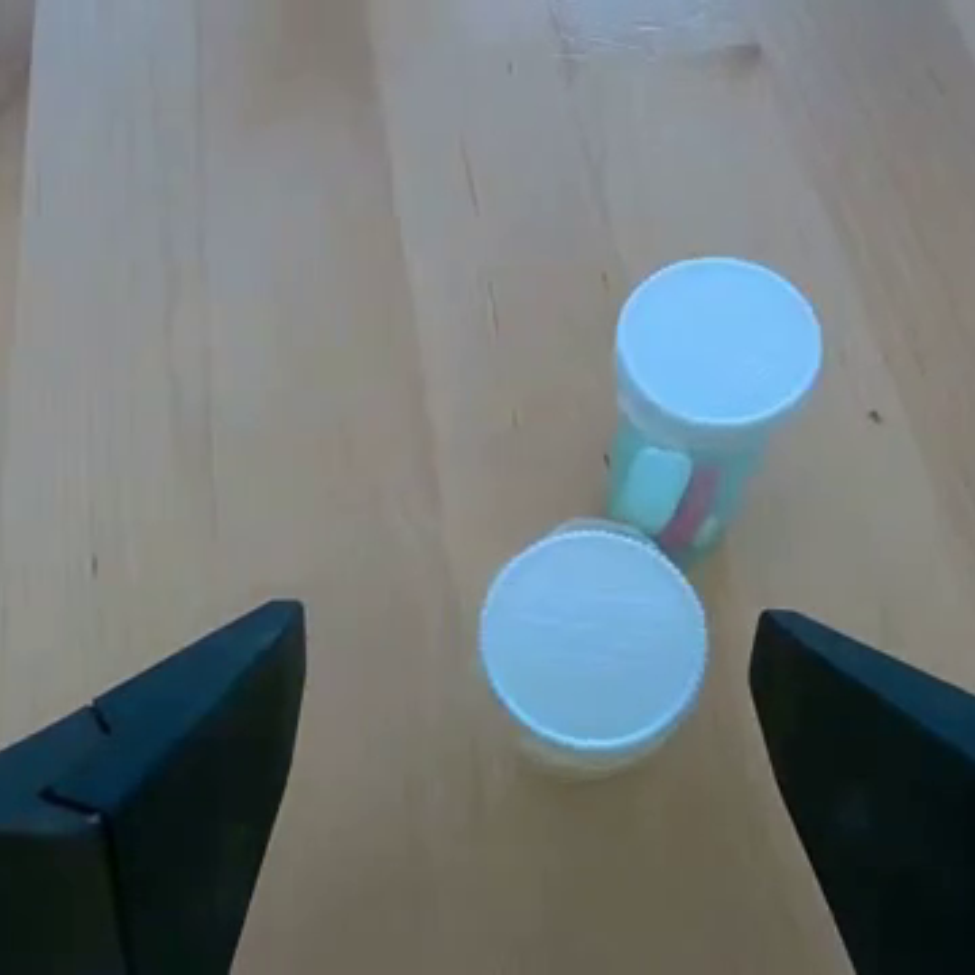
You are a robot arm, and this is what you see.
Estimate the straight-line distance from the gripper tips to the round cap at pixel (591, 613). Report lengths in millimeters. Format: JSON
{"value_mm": 9}

